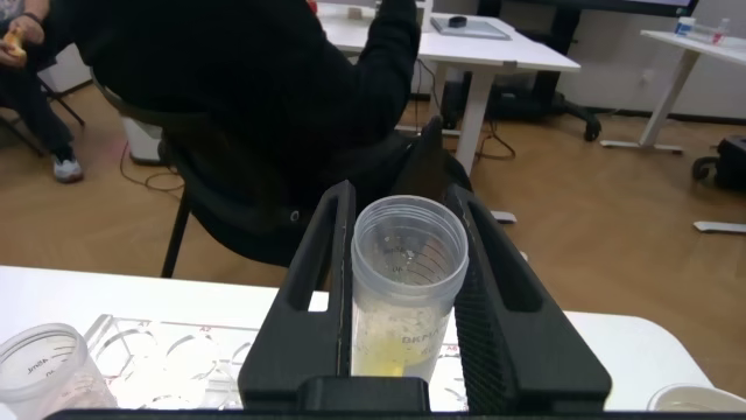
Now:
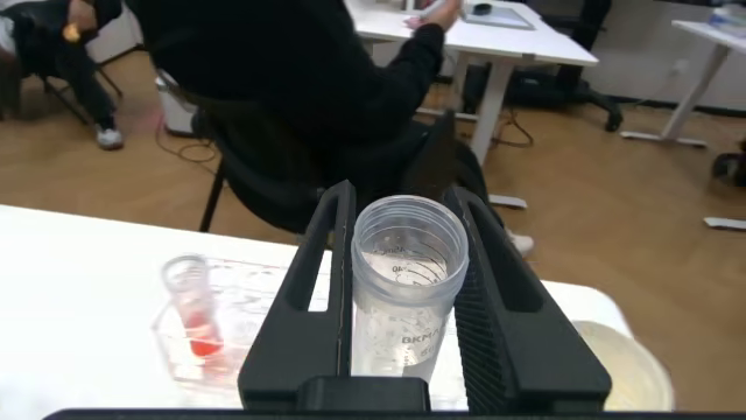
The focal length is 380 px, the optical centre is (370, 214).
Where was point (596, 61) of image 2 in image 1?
[578, 66]
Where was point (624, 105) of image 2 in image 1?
[599, 115]
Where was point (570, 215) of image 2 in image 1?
[561, 226]
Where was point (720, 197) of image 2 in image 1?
[705, 201]
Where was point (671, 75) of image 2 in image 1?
[641, 84]
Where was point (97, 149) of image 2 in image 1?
[53, 183]
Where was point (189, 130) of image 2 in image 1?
[156, 157]
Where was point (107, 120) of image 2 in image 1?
[65, 151]
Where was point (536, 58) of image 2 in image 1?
[518, 66]
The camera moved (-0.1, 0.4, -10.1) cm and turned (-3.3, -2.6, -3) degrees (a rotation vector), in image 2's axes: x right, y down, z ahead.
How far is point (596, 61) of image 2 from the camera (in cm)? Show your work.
Same point in image 1: (578, 66)
Lens distortion: small
Without the rotation = (578, 66) rotated by (3.3, 2.6, 3) degrees = (615, 48)
Disparity in x = 615 − 596 = 19 px
Pixels from centre = 615 − 370 = 245 px
Depth = (focal length × move right − pixels from centre × move ahead) / disparity = (380 × (-0.1) − 245 × (-10.1)) / 19 = (-38 − (-2474.5)) / 19 = 2436.5 / 19 = 128.2 cm
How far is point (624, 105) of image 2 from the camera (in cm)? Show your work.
Same point in image 1: (599, 115)
Lens distortion: small
Without the rotation = (599, 115) rotated by (3.3, 2.6, 3) degrees = (633, 101)
Disparity in x = 633 − 624 = 9 px, too small to triangulate
Depth by eye ≈ 299.2 cm
